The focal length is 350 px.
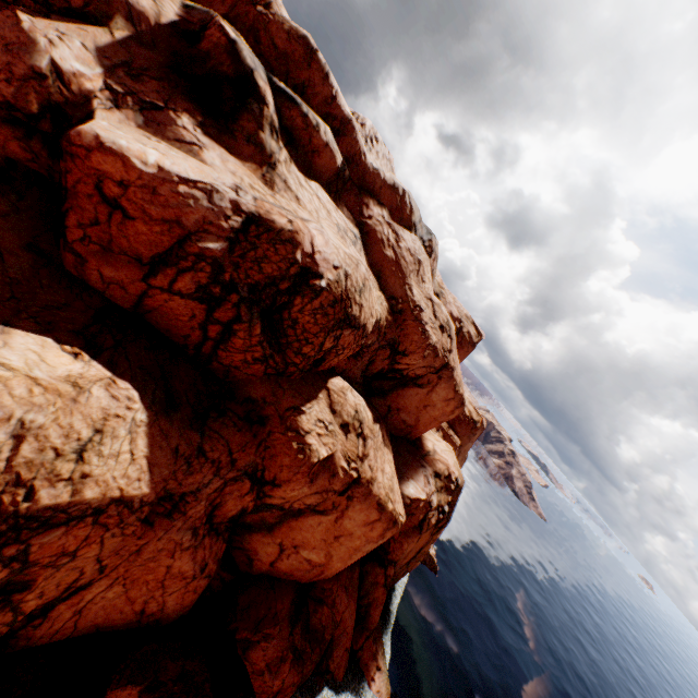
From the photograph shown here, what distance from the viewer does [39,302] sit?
1327 cm

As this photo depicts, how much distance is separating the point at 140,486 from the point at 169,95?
770 inches

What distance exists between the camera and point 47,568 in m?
11.7

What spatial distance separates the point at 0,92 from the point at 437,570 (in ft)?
214

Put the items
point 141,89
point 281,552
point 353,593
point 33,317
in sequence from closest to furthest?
point 33,317 → point 141,89 → point 281,552 → point 353,593

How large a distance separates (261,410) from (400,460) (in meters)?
20.0

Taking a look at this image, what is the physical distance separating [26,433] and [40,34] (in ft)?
53.0

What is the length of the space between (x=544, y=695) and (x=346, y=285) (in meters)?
69.9

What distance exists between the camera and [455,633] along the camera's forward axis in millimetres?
45906

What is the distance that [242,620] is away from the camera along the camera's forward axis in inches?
900

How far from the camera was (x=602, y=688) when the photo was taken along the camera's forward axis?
69625 mm

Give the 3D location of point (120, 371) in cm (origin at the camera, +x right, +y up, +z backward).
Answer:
(-883, -86, -1349)

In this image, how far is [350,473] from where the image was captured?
74.8ft

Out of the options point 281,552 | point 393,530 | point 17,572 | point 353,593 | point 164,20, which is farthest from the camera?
point 353,593

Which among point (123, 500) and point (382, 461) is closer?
point (123, 500)

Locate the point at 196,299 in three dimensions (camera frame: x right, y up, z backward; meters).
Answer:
(-7.19, 2.35, -16.50)

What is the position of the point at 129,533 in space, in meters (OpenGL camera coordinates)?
(-9.19, -7.73, -14.59)

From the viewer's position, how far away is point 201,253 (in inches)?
623

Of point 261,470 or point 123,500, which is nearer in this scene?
point 123,500

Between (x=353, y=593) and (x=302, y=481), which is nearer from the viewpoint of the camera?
(x=302, y=481)

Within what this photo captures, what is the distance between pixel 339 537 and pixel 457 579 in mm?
43083

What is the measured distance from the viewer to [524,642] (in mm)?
58281

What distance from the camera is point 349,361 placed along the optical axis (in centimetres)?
2709
